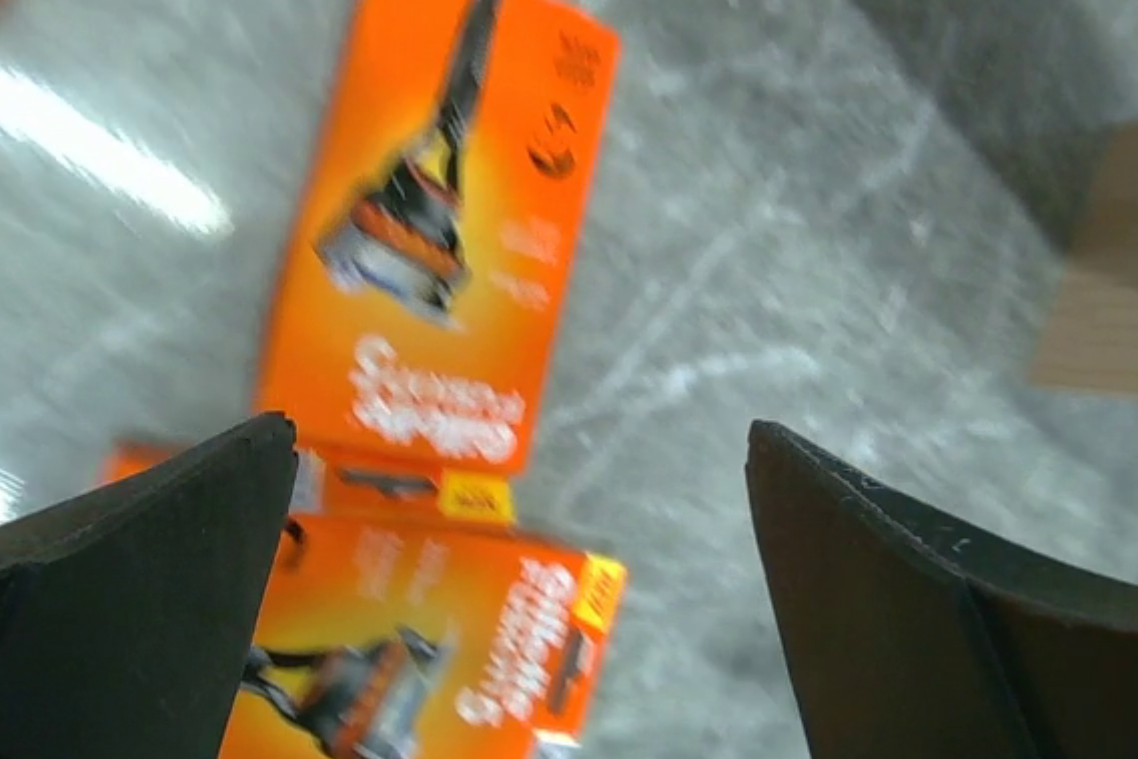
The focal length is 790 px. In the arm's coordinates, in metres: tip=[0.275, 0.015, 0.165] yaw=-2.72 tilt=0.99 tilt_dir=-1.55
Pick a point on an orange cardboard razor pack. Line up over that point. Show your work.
Orange cardboard razor pack: pixel (413, 327)
Where the gripper would land: (340, 392)
Offset right in the picture ≈ 0.025 m
Offset up in the picture ≈ 0.022 m
Picture right, in the arm's axes = (cos(yaw), sin(yaw)) = (cos(-2.72), sin(-2.72)) = (-0.912, -0.409)
Picture up, in the arm's axes = (-sin(yaw), cos(yaw)) = (0.409, -0.912)
Move = offset right × picture right + offset up × picture up = 0.025 × (-0.912, -0.409) + 0.022 × (0.409, -0.912) = (-0.014, -0.030) m
Target = tip + move = (0.275, 0.015) + (-0.014, -0.030) = (0.261, -0.015) m
Distance to move = √((-0.014)² + (-0.030)²) = 0.033 m
Lined up before the move (within 0.02 m)? 0.033 ≥ 0.02, so no
